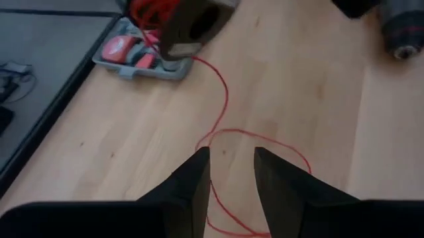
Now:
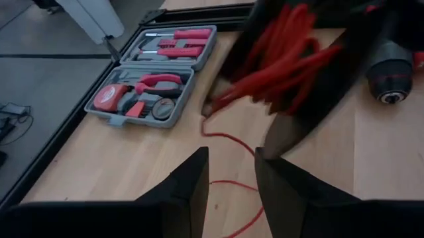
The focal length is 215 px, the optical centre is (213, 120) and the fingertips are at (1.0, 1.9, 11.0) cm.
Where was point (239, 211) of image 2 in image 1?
[245, 159]
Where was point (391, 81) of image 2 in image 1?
[407, 35]
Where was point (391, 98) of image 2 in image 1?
[405, 53]
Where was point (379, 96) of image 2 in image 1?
[393, 51]
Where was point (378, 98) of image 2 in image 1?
[391, 53]
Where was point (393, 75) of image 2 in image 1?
[410, 28]
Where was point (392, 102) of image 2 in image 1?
[405, 57]
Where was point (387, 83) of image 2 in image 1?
[402, 37]
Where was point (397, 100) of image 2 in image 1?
[411, 55]
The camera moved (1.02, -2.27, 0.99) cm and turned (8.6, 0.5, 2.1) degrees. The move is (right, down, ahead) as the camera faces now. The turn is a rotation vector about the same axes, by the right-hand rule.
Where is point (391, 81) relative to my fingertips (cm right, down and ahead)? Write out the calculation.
In image 1: (407, 35)
Lens distortion: small
Without the rotation = (407, 35) rotated by (-8.6, -0.5, -2.1) degrees = (392, 64)
Shift in y = 64 - 81 = -17 px
Pixels from centre = 64 - 120 = -56 px
Depth = (focal length · move down - pixels from centre · move ahead) / shift = (215 · (-2.27) - (-56) · 0.99) / (-17) = (-488.05 - (-55.44)) / (-17) = -432.61 / (-17) = 25.4 cm
Right of the camera ≈ 21.4 cm
Down from the camera ≈ -4.7 cm
Offset = (right, down, depth) - fingertips = (21.4, -4.7, 25.4) - (1.0, 1.9, 11.0) = (20.4, -6.6, 14.4) cm
If I closed now, would that point be between the fingertips? no
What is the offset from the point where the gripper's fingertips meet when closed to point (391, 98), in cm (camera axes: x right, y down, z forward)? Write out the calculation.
In image 1: (405, 53)
Lens distortion: small, but the parallax is too slight for a reliable depth
Depth by eye ≈ 25.8 cm
Right of the camera ≈ 21.7 cm
Down from the camera ≈ -2.7 cm
Offset = (right, down, depth) - fingertips = (21.7, -2.7, 25.8) - (1.0, 1.9, 11.0) = (20.7, -4.6, 14.8) cm
If I closed now, would that point be between the fingertips? no
